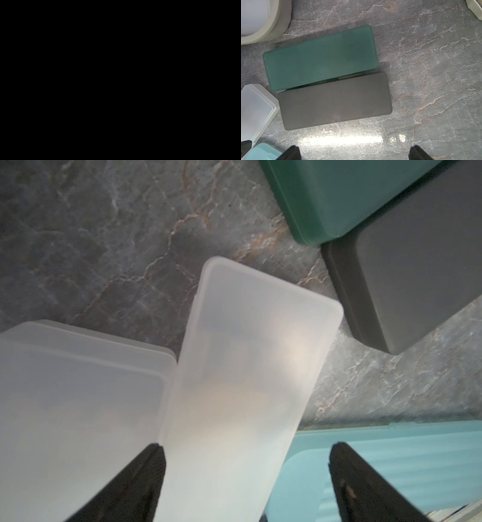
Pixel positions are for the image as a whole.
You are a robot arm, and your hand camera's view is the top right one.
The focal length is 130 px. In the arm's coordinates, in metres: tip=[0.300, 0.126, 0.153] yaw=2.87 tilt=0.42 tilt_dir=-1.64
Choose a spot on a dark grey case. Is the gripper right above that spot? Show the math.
Dark grey case: pixel (335, 101)
Spot straight below the gripper: (359, 112)
Error right in the picture ≈ -0.040 m
Error up in the picture ≈ 0.016 m
Picture right, in the arm's axes = (cos(yaw), sin(yaw)) = (cos(2.87), sin(2.87)) = (-0.963, 0.268)
Picture up, in the arm's axes = (-sin(yaw), cos(yaw)) = (-0.268, -0.963)
Move = error right * picture right + error up * picture up = -0.040 * (-0.963, 0.268) + 0.016 * (-0.268, -0.963) = (0.034, -0.026) m
Target = tip + move = (0.300, 0.126) + (0.034, -0.026) = (0.334, 0.100) m
Distance to move = sqrt(0.034^2 + (-0.026)^2) = 0.043 m
Lined up (within 0.02 m)? 0.043 >= 0.02, so no
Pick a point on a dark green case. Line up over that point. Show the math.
Dark green case: pixel (320, 59)
Spot straight below the gripper: (359, 112)
Error right in the picture ≈ -0.065 m
Error up in the picture ≈ 0.081 m
Picture right, in the arm's axes = (cos(yaw), sin(yaw)) = (cos(2.87), sin(2.87)) = (-0.963, 0.268)
Picture up, in the arm's axes = (-sin(yaw), cos(yaw)) = (-0.268, -0.963)
Move = error right * picture right + error up * picture up = -0.065 * (-0.963, 0.268) + 0.081 * (-0.268, -0.963) = (0.041, -0.095) m
Target = tip + move = (0.300, 0.126) + (0.041, -0.095) = (0.341, 0.031) m
Distance to move = sqrt(0.041^2 + (-0.095)^2) = 0.103 m
Lined up before moving (within 0.02 m)? 0.103 >= 0.02, so no
